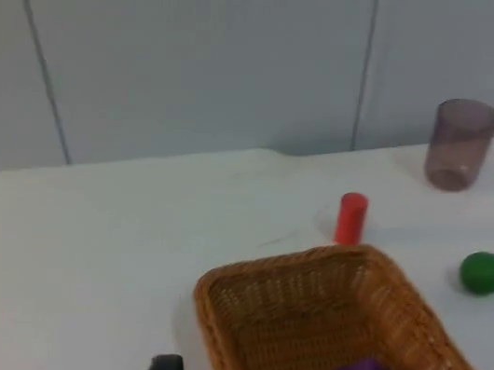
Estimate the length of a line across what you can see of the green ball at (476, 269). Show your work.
Physical size ≈ 4.4 cm
Edges: (476, 253), (476, 294)
Size in the image = 294 - 253 = 41 px
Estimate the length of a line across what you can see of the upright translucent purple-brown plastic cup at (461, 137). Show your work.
Physical size ≈ 11.3 cm
Edges: (449, 191), (470, 100)
Size in the image = √((470 - 449)² + (191 - 100)²) = 93 px
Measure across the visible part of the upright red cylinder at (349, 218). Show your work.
Physical size ≈ 2.8 cm
Edges: (338, 216), (363, 221)
Size in the image = √((363 - 338)² + (221 - 216)²) = 25 px
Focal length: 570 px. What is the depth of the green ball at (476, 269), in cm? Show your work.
Depth = focal length × physical size / size in the image = 570 × 4.4 / 41 = 61.2 cm
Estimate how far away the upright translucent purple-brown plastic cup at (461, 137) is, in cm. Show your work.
Depth = focal length × physical size / size in the image = 570 × 11.3 / 93 = 69.3 cm
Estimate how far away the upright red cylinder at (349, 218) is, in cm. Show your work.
Depth = focal length × physical size / size in the image = 570 × 2.8 / 25 = 63.8 cm
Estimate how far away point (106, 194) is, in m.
0.760
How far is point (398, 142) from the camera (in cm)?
85.3
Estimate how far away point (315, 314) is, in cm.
58.6
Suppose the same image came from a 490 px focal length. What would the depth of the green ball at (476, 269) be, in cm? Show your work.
Depth = focal length × physical size / size in the image = 490 × 4.4 / 41 = 52.6 cm
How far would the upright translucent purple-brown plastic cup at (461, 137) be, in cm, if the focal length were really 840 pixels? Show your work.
Depth = focal length × physical size / size in the image = 840 × 11.3 / 93 = 102.1 cm
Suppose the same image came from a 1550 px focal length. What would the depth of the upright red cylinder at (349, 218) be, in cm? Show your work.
Depth = focal length × physical size / size in the image = 1550 × 2.8 / 25 = 173.6 cm
